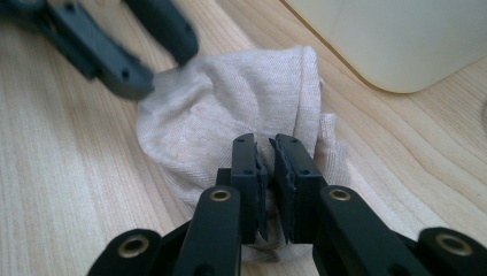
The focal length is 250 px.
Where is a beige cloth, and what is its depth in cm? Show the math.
Pixel: (239, 93)
Edges: (139, 139), (322, 113)
Size in pixels = sqrt((322 - 139)**2 + (139 - 113)**2) = 185 px
Actual size ~ 7.4 cm
Depth = focal length * actual size / size in pixels = 250 * 7.4 / 185 = 10.0 cm
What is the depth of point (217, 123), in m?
0.101
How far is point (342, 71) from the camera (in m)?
0.153
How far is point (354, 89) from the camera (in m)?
0.147
